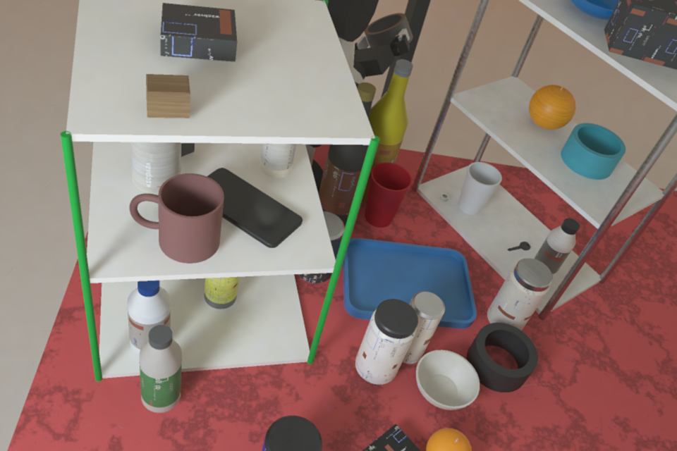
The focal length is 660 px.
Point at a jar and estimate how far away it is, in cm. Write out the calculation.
Pixel: (520, 293)
Edges: (504, 323), (540, 261)
Span in the image = √((540 − 504)² + (323 − 261)²) = 72 px
True span ≈ 12.4 cm
Distance = focal length × true span ÷ span in the image = 660 × 12.4 ÷ 72 = 113.7 cm
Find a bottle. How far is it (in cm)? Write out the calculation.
Pixel: (147, 311)
Edges: (127, 317), (170, 317)
Span in the image = 170 − 127 = 43 px
True span ≈ 5.8 cm
Distance = focal length × true span ÷ span in the image = 660 × 5.8 ÷ 43 = 89.0 cm
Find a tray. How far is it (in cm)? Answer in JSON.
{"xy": [406, 277], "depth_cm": 121.5}
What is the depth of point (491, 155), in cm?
279.7
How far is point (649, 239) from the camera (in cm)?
142.5
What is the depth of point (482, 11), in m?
1.094
